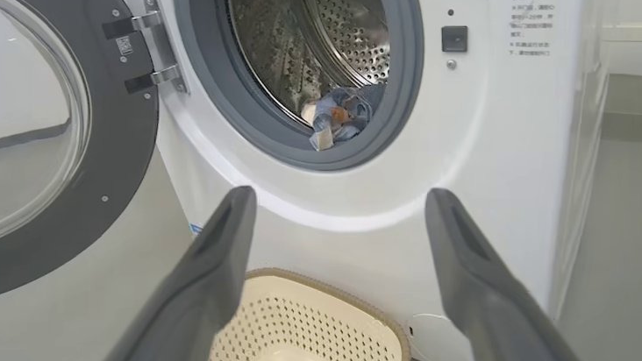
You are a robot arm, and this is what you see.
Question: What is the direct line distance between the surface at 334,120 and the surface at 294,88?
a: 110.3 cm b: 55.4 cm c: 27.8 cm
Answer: c

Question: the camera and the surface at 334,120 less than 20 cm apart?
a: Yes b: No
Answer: b

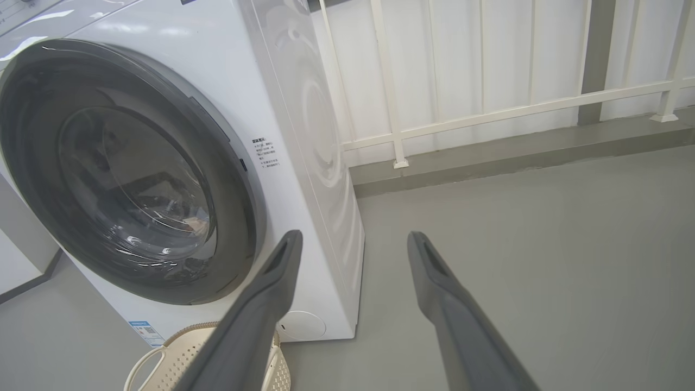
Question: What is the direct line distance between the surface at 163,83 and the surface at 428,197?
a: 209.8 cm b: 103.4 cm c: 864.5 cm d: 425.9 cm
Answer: b

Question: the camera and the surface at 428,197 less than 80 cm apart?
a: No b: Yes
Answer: a

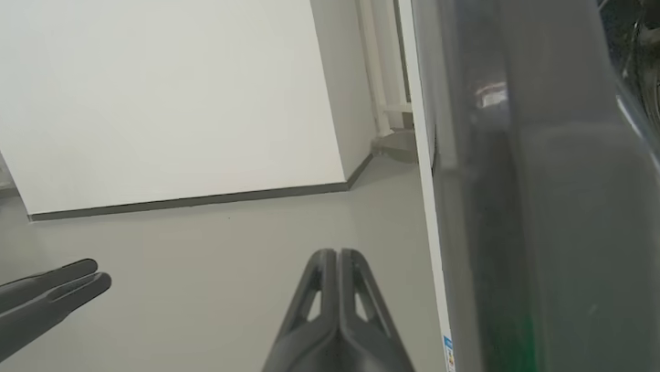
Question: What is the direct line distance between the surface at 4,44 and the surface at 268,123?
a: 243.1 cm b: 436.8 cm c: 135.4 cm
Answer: c

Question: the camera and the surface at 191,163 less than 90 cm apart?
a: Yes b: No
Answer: b

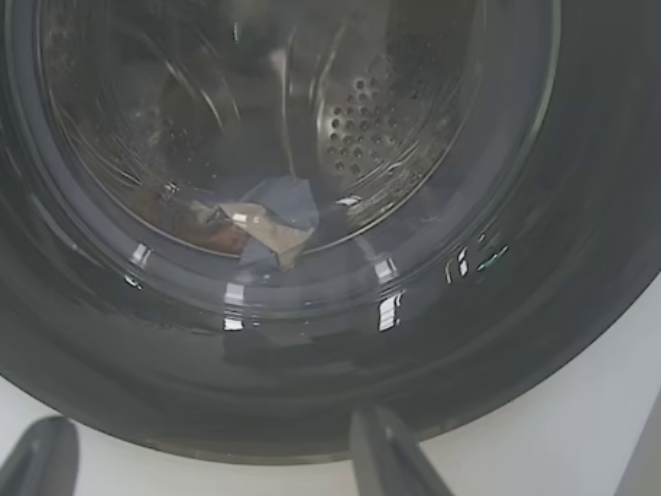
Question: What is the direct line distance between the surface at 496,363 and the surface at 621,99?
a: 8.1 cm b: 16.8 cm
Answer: b

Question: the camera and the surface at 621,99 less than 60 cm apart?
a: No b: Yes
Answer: b

